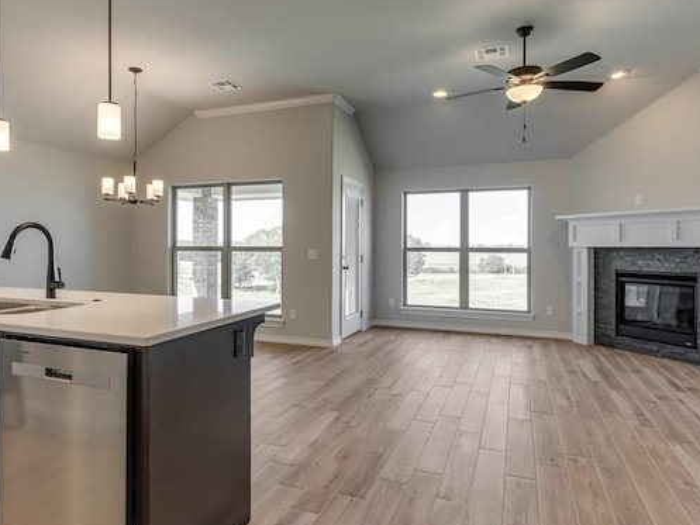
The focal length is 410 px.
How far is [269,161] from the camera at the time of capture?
570 centimetres

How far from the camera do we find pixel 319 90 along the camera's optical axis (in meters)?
5.14

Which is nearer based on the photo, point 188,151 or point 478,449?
point 478,449

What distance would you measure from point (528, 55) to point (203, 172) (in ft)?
14.9

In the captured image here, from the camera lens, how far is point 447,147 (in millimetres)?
6159

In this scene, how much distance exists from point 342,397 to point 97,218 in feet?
16.4

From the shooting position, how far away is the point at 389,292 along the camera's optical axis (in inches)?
272

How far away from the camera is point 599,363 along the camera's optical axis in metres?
4.63

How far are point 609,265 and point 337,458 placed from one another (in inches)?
182

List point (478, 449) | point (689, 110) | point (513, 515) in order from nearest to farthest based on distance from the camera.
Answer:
point (513, 515)
point (478, 449)
point (689, 110)

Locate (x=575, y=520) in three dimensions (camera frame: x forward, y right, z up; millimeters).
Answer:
(1961, 1059, -1208)

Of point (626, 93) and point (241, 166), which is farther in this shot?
point (241, 166)

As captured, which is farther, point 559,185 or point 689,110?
point 559,185

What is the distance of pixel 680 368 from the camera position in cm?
443

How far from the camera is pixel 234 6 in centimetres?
331

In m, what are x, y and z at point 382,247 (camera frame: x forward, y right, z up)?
(6.94, 0.55, 0.26)

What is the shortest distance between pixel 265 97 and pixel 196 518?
496cm

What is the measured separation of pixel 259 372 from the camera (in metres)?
4.32

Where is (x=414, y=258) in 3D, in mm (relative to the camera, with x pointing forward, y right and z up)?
(6874, 1080, 75)

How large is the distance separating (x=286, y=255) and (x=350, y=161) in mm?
1620

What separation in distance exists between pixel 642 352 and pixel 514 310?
1690 millimetres

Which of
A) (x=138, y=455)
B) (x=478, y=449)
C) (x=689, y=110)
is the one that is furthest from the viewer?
(x=689, y=110)

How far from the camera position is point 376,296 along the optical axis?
7002 millimetres
